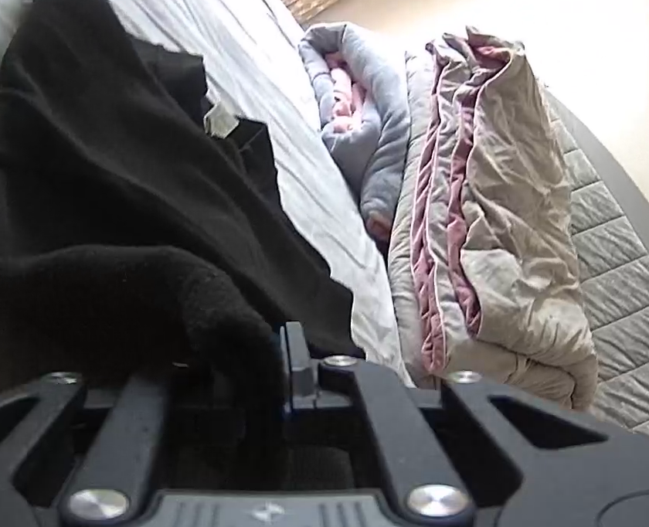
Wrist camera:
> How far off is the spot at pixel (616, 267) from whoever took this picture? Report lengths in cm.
The camera is 142.7 cm from the spot at pixel (616, 267).
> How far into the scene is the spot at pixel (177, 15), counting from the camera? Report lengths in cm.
It's 67.2 cm away.
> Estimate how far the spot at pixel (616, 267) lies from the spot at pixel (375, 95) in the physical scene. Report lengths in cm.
They're about 81.2 cm apart.
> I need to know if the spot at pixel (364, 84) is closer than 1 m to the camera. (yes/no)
no
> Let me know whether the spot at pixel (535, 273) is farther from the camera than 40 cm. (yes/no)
yes
